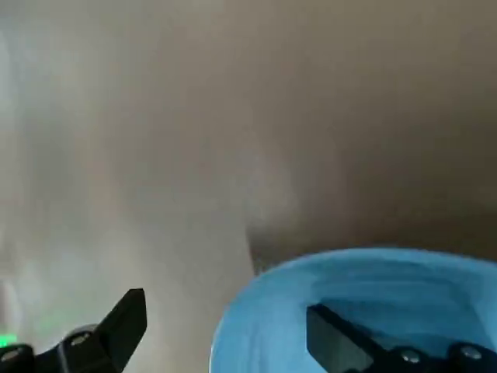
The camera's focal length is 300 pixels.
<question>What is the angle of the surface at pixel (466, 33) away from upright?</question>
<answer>About 90°</answer>
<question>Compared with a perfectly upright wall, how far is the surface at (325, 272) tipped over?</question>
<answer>About 61°</answer>
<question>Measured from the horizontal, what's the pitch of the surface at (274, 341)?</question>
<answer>About 36°</answer>
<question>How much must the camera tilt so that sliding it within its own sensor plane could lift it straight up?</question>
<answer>About 49°</answer>
